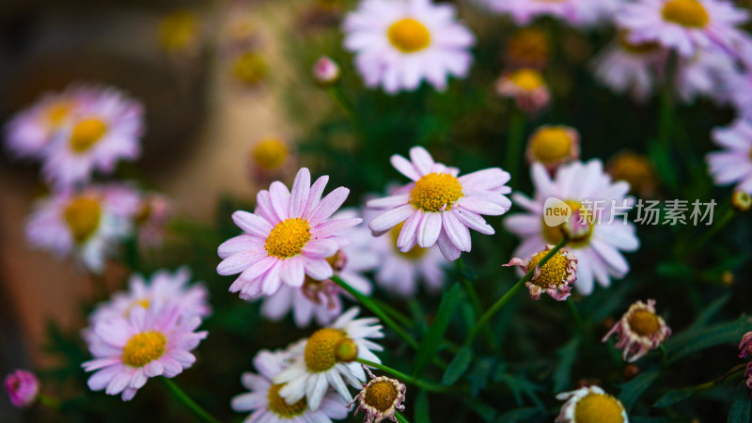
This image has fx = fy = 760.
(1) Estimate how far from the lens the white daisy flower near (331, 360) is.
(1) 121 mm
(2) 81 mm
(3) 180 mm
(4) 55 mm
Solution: 3
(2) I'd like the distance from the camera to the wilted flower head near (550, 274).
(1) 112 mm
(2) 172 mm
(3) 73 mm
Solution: 2
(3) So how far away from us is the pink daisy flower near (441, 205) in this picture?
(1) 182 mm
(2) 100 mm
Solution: 1
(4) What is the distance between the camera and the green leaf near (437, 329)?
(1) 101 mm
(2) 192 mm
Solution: 2
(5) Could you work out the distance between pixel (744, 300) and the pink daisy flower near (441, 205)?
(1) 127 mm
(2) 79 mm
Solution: 1
